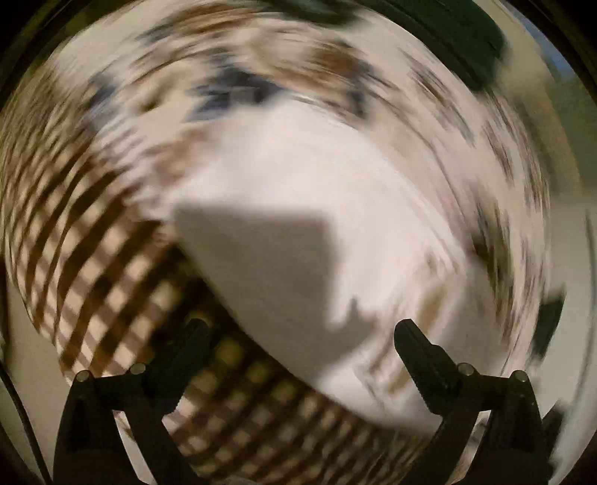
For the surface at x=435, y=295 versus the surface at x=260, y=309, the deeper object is the surface at x=435, y=295.
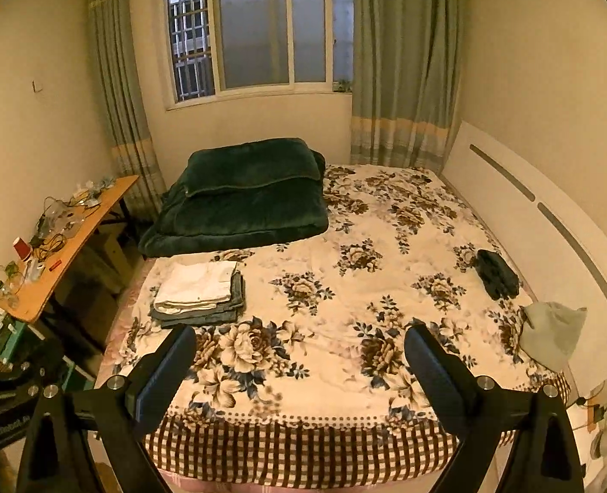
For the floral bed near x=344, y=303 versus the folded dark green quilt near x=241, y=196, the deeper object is the folded dark green quilt.
